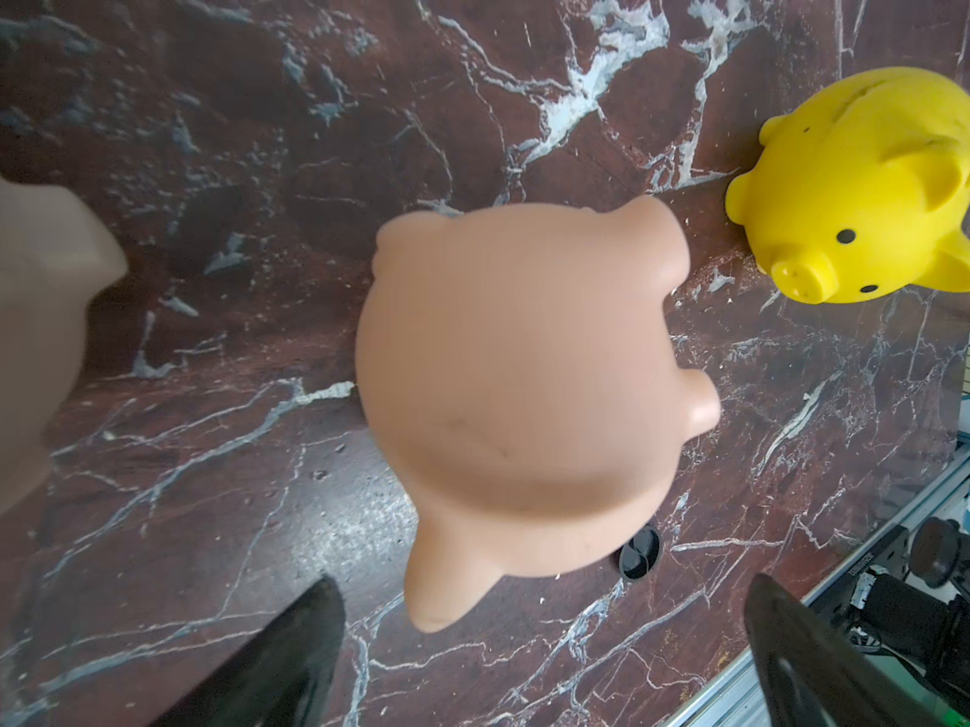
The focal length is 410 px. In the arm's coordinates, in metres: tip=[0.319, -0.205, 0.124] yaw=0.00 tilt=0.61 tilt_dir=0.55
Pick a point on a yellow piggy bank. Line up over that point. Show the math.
Yellow piggy bank: at (853, 198)
Spot straight below the gripper: (514, 558)
Gap right in the picture ≈ 0.186 m
Gap up in the picture ≈ 0.104 m
Picture right, in the arm's axes = (cos(yaw), sin(yaw)) = (cos(0.00), sin(0.00)) = (1.000, 0.000)
Picture up, in the arm's axes = (-sin(yaw), cos(yaw)) = (0.000, 1.000)
Move = gap right × picture right + gap up × picture up = 0.186 × (1.000, 0.000) + 0.104 × (0.000, 1.000) = (0.186, 0.104) m
New position = tip + move = (0.319, -0.205) + (0.186, 0.104) = (0.505, -0.101) m
Length of the move = √(0.186² + 0.104²) = 0.213 m
Lined up before moving (within 0.02 m)? 0.213 ≥ 0.02, so no
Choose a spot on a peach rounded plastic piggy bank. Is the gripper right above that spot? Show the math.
Peach rounded plastic piggy bank: at (68, 261)
Spot straight below the gripper: (514, 558)
Gap right in the picture ≈ -0.091 m
Gap up in the picture ≈ 0.073 m
Picture right, in the arm's axes = (cos(yaw), sin(yaw)) = (cos(0.00), sin(0.00)) = (1.000, 0.000)
Picture up, in the arm's axes = (-sin(yaw), cos(yaw)) = (0.000, 1.000)
Move = gap right × picture right + gap up × picture up = -0.091 × (1.000, 0.000) + 0.073 × (0.000, 1.000) = (-0.091, 0.073) m
New position = tip + move = (0.319, -0.205) + (-0.091, 0.073) = (0.228, -0.132) m
Length of the move = √((-0.091)² + 0.073²) = 0.117 m
Lined up (within 0.02 m)? 0.117 ≥ 0.02, so no
